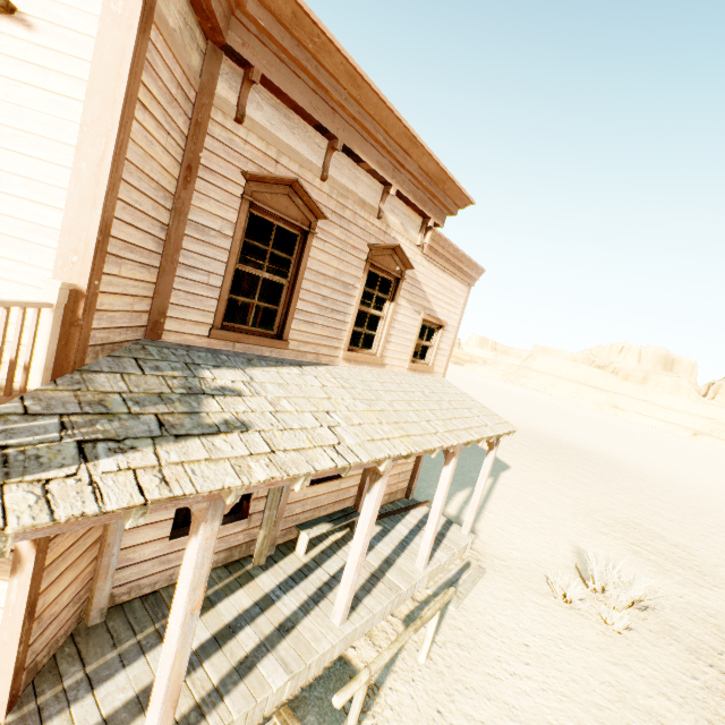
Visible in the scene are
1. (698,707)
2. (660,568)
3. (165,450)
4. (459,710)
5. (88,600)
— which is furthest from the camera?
(660,568)

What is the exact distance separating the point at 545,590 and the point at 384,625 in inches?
180

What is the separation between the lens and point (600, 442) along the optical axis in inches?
1398

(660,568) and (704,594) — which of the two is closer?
(704,594)

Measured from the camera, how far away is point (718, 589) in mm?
10883

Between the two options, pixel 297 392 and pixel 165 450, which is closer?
pixel 165 450

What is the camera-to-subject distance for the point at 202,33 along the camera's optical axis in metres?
3.67

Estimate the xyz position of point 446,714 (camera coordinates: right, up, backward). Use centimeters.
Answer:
(115, -479, -494)

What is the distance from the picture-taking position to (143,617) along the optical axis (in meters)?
4.66

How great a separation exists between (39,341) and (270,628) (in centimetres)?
459

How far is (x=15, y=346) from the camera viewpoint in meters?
2.56

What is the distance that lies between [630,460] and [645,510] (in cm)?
1550

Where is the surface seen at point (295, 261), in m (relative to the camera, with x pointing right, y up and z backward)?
(-1.01, 1.52, -5.44)

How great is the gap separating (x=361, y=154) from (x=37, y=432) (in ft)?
17.1

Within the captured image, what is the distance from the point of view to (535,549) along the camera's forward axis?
10.2 meters

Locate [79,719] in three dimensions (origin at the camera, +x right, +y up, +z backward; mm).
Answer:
(-2711, -3428, -3477)

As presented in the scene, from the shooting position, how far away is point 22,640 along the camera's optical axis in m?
3.29

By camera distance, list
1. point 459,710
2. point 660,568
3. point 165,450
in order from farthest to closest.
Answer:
point 660,568, point 459,710, point 165,450

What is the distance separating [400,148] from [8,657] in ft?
25.1

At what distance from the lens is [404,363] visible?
27.6ft

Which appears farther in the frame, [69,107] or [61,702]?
[61,702]

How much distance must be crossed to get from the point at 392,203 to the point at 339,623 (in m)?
6.92

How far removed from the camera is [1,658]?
3234 millimetres
